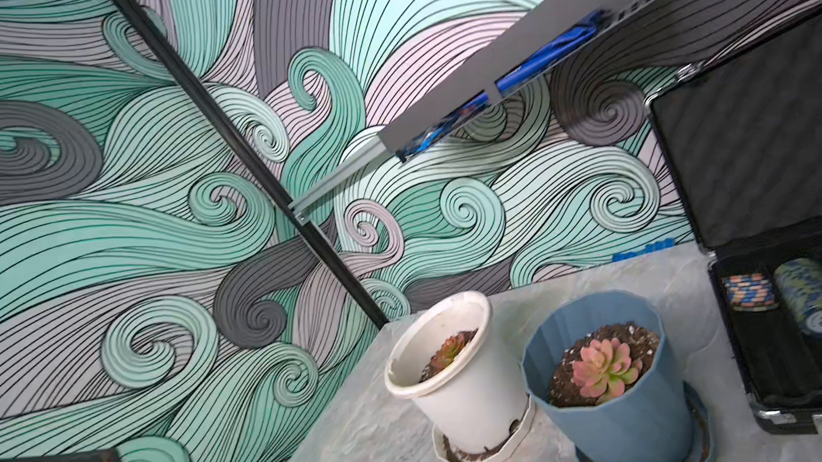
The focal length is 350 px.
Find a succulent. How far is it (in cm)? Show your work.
Position in the image: (608, 370)
Edges: (580, 389), (629, 348)
Apparent size = √((629 − 580)² + (389 − 348)²) = 64 px
Actual size ≈ 5.8 cm
Distance from the camera = focal length × actual size / apparent size = 350 × 5.8 / 64 = 31.7 cm
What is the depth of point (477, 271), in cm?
79.1
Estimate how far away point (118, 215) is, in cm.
64.5
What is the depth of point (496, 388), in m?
0.43
